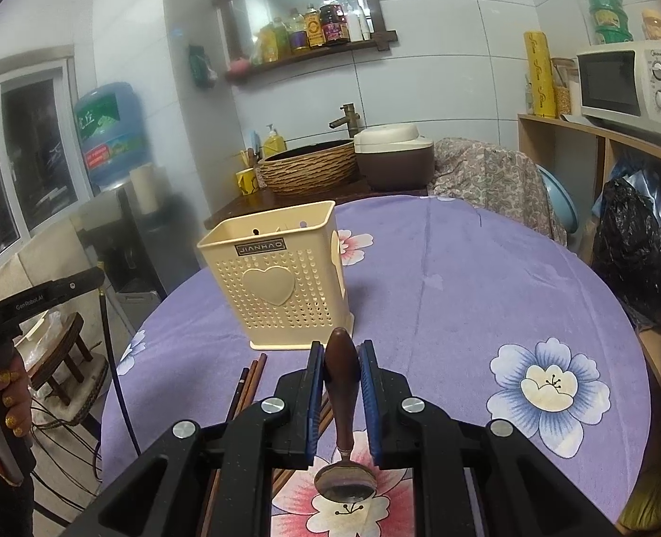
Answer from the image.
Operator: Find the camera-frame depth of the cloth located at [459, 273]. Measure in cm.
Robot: 39.5 cm
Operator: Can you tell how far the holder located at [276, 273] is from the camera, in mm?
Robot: 284 mm
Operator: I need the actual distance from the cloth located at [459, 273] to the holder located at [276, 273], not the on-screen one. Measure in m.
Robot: 0.265 m
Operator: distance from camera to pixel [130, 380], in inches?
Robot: 13.1 in
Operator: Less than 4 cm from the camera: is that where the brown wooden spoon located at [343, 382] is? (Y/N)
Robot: N
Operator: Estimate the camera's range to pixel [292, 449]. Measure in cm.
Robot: 6.6 cm
